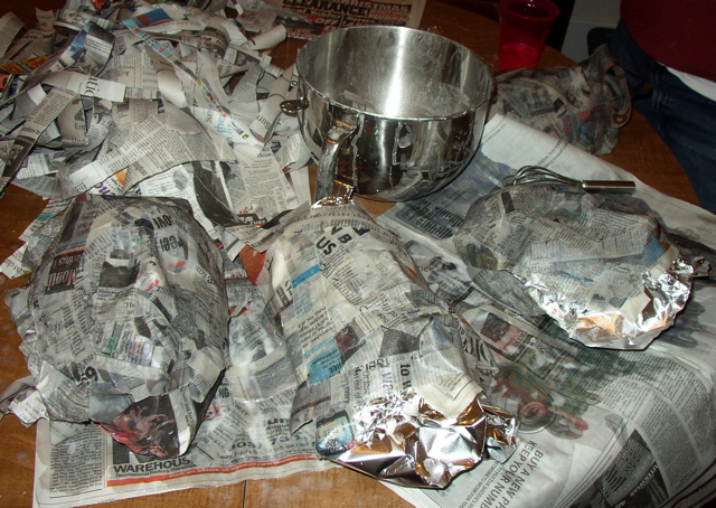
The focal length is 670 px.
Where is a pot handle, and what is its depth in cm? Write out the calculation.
Position in the image: (330, 168)
Endpoints: (331, 200), (338, 120)
Size in the image = √((338 − 331)² + (200 − 120)²) = 80 px
Actual size ≈ 8.7 cm
Depth = focal length × actual size ÷ size in the image = 670 × 8.7 ÷ 80 = 72.9 cm
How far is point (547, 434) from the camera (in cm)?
62.3
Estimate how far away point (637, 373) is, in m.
0.671
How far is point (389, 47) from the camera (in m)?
0.870
